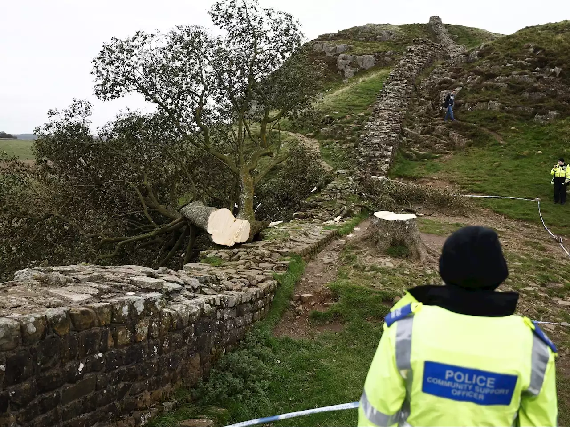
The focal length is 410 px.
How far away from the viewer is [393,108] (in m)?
23.8

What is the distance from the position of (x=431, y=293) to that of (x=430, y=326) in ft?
0.62

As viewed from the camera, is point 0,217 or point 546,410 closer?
point 546,410

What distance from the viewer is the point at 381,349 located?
2186 millimetres

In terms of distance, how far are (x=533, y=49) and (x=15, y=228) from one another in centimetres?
2947

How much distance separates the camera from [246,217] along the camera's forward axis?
11.6m

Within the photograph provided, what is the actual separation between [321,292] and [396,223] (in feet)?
8.26

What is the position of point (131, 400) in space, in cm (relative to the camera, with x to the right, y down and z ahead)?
(-156, 189, 416)

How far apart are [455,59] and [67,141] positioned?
86.1ft

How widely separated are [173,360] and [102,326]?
3.96ft

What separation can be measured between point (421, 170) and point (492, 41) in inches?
697

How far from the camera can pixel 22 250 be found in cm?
1252

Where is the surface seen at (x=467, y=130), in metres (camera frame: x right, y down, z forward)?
(9.38, -4.27, 21.17)

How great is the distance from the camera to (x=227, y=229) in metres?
10.2

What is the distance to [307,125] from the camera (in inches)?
913

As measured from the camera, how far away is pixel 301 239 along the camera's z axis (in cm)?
1026

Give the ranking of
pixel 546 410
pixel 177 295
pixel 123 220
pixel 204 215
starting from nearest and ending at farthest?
pixel 546 410
pixel 177 295
pixel 204 215
pixel 123 220

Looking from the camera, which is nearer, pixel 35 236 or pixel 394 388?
pixel 394 388

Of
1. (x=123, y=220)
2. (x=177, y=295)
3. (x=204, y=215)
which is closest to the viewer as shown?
(x=177, y=295)

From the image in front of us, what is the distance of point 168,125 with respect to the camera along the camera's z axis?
45.5 ft

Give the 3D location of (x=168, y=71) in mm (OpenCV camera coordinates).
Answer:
(-3574, -4370, 12680)

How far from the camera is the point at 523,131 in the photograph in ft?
66.0

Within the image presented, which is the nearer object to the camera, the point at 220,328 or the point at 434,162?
the point at 220,328
